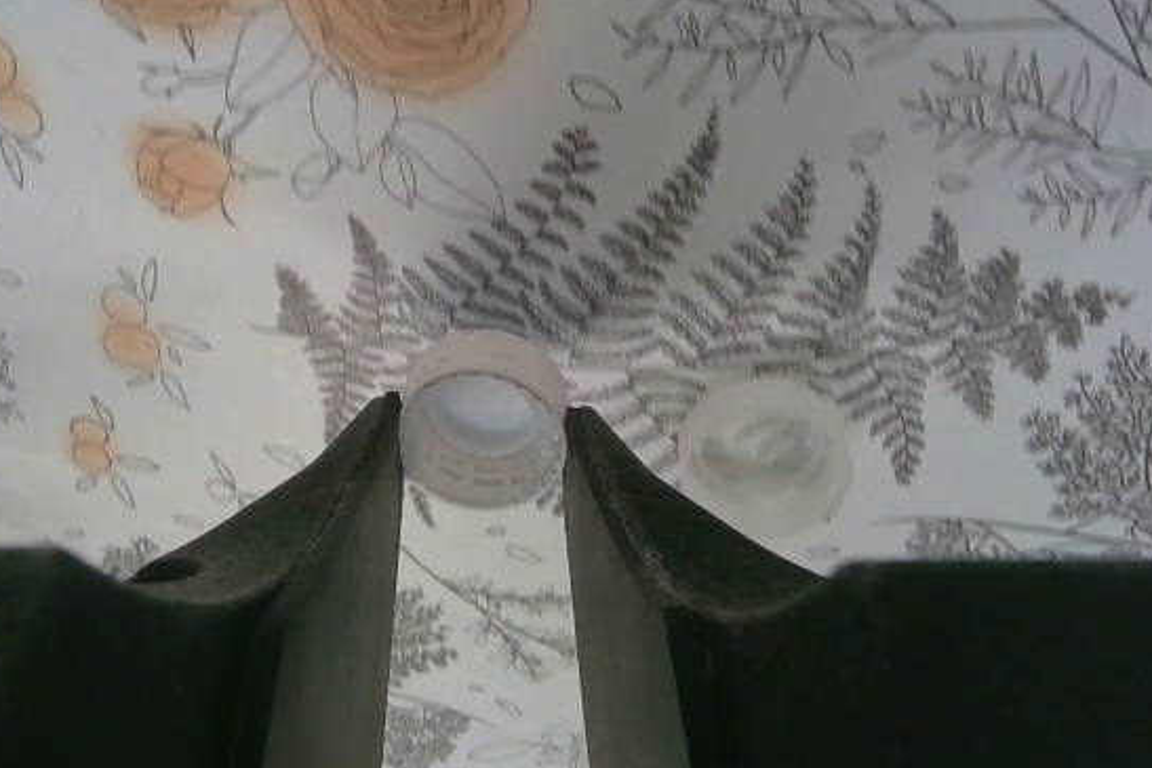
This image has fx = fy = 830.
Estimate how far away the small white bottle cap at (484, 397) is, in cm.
14.3
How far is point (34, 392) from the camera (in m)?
0.187
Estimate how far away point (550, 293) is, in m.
0.159
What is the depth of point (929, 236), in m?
0.145
